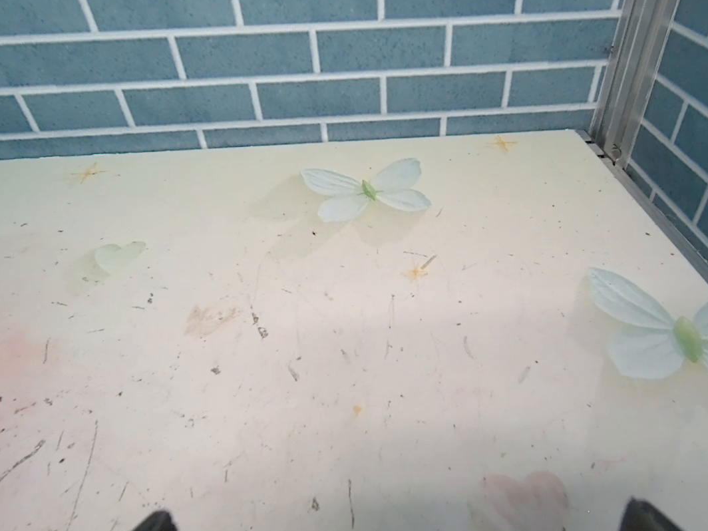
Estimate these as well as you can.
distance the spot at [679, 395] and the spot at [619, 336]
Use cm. 4.1 centimetres.
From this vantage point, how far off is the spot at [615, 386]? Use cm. 22.0 centimetres.
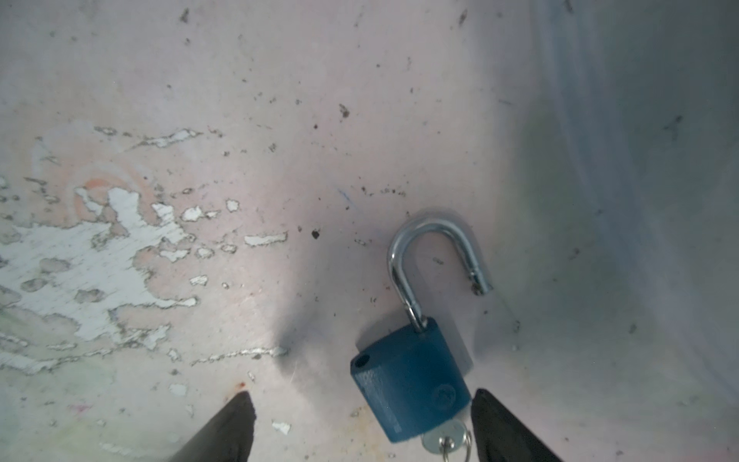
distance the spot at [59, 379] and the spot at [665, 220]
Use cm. 25.7 centimetres.
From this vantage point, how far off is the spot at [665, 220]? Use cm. 9.7 centimetres.
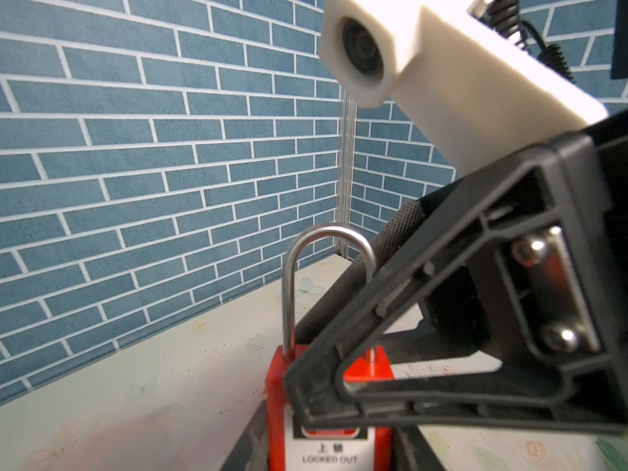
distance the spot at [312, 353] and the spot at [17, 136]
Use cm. 53.4 centimetres.
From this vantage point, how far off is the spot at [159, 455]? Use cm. 34.7 centimetres.
